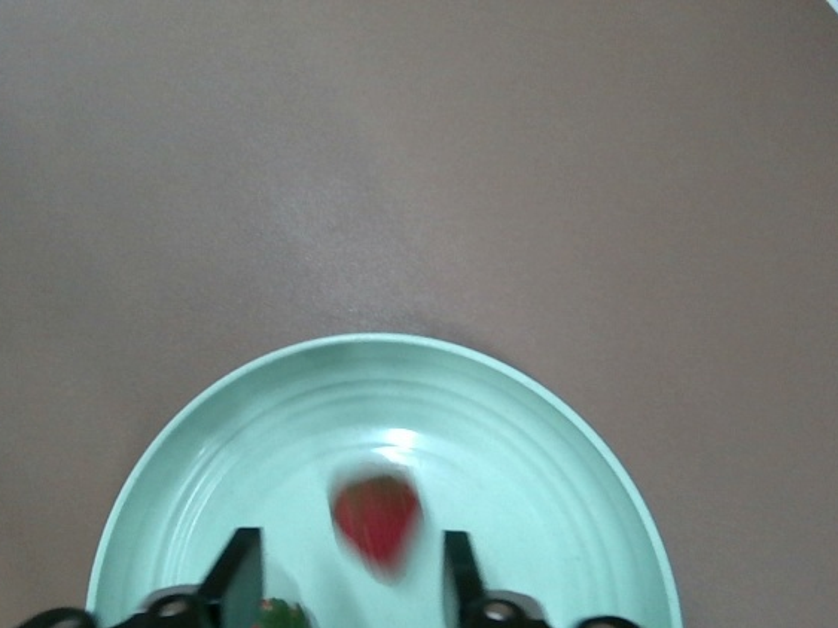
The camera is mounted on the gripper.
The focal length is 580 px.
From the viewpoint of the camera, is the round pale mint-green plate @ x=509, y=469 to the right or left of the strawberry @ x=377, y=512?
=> Right
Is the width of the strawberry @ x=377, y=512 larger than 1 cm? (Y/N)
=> Y
